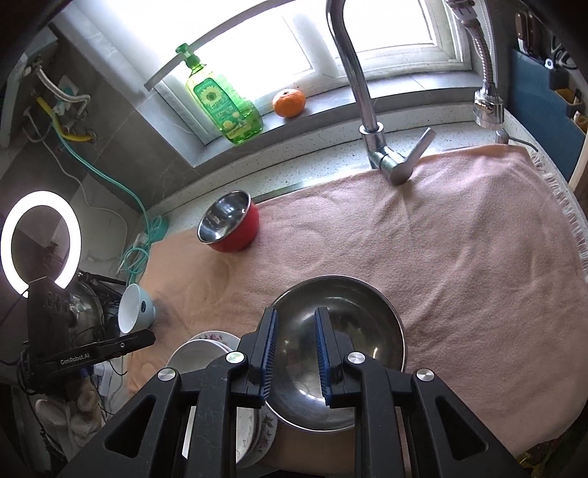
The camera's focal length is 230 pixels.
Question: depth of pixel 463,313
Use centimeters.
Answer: about 19cm

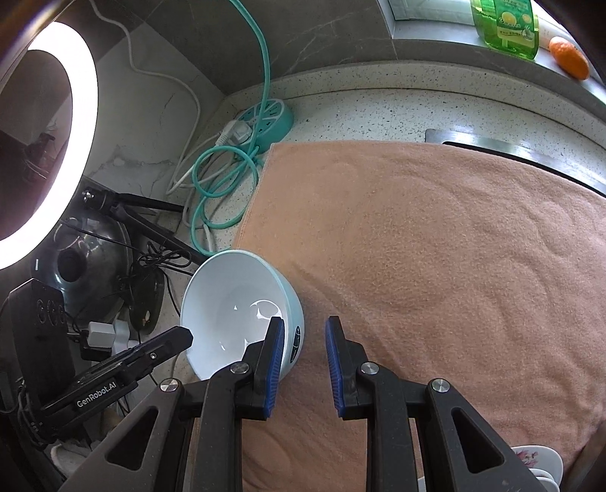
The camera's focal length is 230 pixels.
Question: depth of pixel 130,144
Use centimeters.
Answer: about 27cm

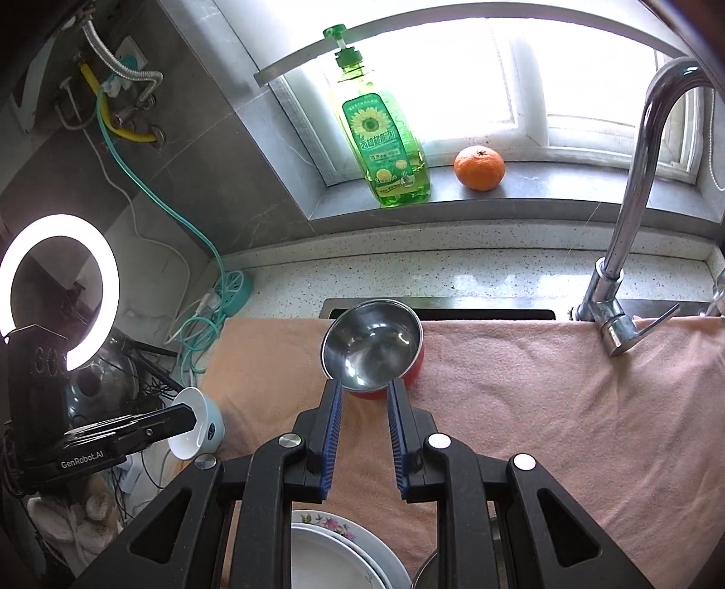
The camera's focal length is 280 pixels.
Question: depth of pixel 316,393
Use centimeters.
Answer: about 34cm

